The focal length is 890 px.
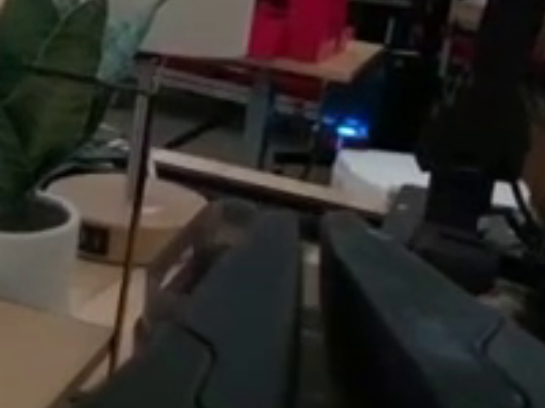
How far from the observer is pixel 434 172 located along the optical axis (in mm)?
778

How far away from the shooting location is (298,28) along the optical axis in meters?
2.601

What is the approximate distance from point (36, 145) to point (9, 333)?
0.118m

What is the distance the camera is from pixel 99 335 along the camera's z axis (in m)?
0.502

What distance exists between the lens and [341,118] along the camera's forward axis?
127.93 inches

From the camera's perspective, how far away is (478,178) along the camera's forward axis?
760 millimetres

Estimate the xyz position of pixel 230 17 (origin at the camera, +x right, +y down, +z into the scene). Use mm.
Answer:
(-34, -149, 692)

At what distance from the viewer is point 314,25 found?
2609 mm

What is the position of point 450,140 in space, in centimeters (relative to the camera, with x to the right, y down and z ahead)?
(15.1, -5.6, 75.3)

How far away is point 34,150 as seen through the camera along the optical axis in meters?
0.542

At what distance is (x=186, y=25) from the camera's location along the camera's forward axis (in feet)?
2.183

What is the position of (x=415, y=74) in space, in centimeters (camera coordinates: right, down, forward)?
(51.1, -46.9, 315.9)

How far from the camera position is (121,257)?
2.326 ft
